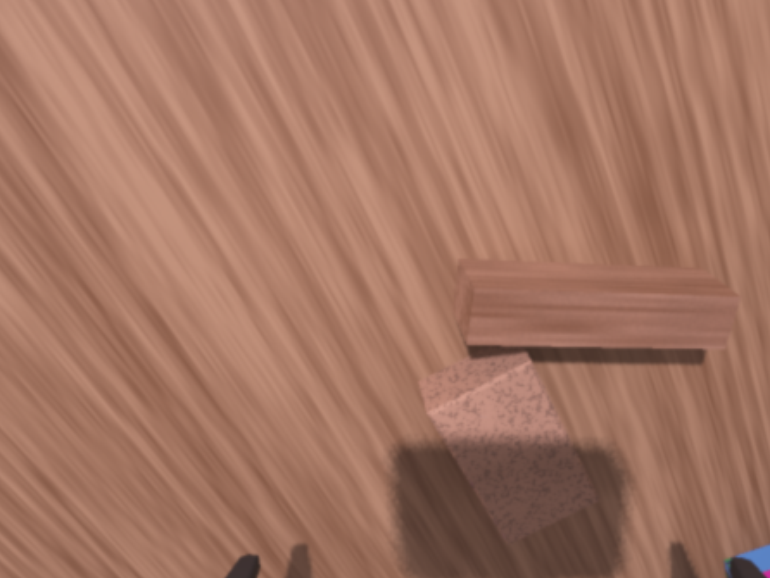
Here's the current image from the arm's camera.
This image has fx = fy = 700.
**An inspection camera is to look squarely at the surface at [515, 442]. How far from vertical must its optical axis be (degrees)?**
0

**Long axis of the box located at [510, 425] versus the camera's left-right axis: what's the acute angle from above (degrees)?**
62

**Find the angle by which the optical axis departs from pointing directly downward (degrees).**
24

